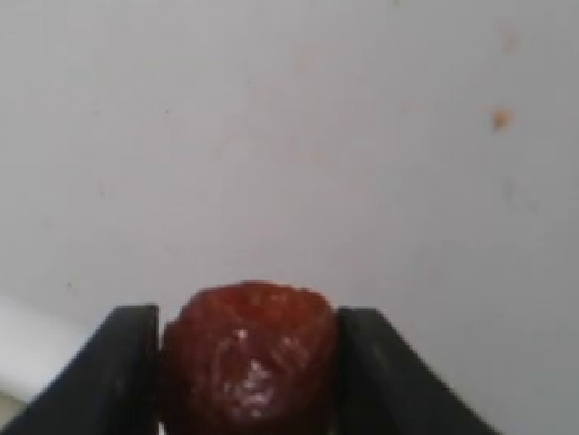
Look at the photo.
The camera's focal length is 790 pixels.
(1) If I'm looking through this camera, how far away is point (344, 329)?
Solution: About 11.2 cm.
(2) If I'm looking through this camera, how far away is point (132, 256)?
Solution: About 17.9 cm.
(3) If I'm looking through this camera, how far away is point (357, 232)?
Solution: About 16.4 cm.
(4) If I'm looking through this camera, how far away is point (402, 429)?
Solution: About 8.7 cm.
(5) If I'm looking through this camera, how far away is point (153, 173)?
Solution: About 16.8 cm.
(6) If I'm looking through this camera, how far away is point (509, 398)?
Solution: About 17.2 cm.
